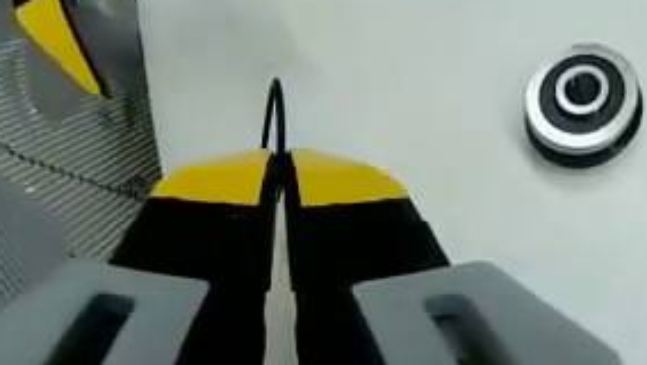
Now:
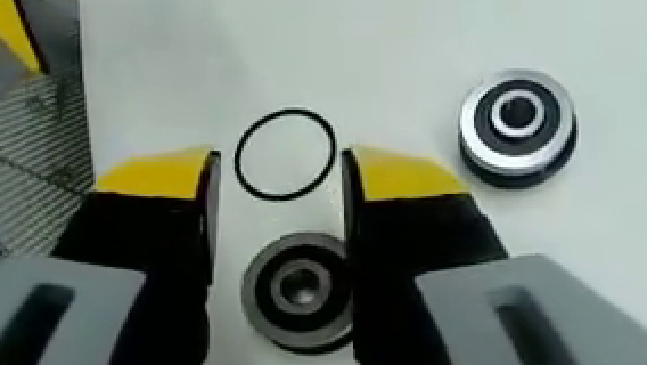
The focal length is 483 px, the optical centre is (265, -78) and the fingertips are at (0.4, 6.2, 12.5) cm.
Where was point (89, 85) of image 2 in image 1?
[154, 95]
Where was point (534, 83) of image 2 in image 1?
[597, 56]
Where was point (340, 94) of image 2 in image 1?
[403, 85]
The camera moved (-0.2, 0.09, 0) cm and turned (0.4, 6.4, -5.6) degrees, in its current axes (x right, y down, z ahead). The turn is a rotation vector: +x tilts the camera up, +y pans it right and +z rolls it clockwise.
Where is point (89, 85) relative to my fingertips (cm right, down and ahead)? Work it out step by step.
Same point in image 1: (154, 95)
Lens distortion: too large to triangulate
Depth ≈ 25.2 cm
Right of the camera ≈ -10.1 cm
Down from the camera ≈ 9.3 cm
Offset = (right, down, depth) − fingertips = (-10.1, 9.3, 25.2) − (0.4, 6.2, 12.5) = (-10.5, 3.1, 12.7) cm
Between the fingers? no
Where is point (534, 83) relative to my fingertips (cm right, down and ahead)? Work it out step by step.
Same point in image 1: (597, 56)
Lens distortion: too large to triangulate
Depth ≈ 14.5 cm
Right of the camera ≈ 9.5 cm
Down from the camera ≈ 5.7 cm
Offset = (right, down, depth) − fingertips = (9.5, 5.7, 14.5) − (0.4, 6.2, 12.5) = (9.1, -0.5, 2.0) cm
Between the fingers? no
